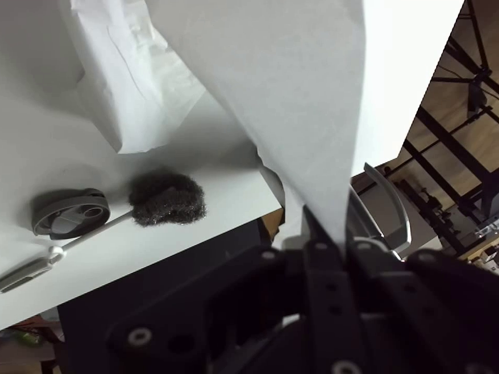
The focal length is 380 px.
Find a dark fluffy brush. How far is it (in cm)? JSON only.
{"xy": [166, 198], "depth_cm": 47.4}
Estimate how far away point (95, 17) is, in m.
0.293
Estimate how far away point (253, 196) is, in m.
0.643
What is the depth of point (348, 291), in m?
0.097
